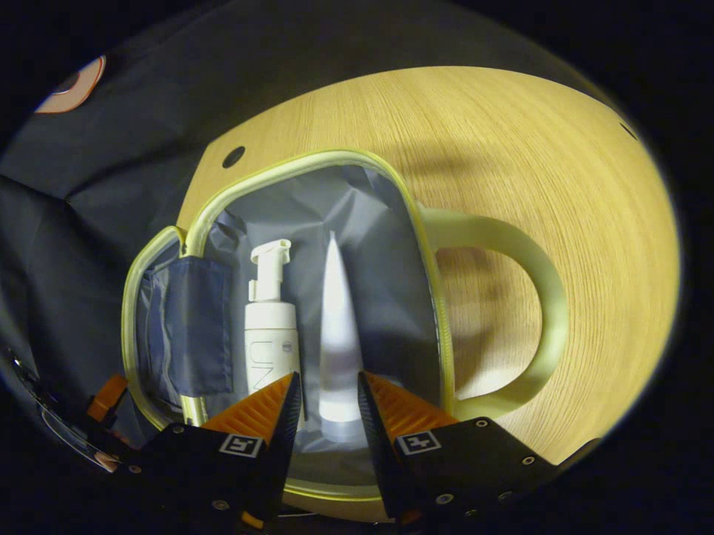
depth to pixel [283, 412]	8.7 cm
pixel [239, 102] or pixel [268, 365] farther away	pixel [239, 102]
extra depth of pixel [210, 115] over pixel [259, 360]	13.2 cm
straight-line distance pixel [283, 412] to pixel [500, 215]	21.4 cm
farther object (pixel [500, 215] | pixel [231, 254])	pixel [231, 254]
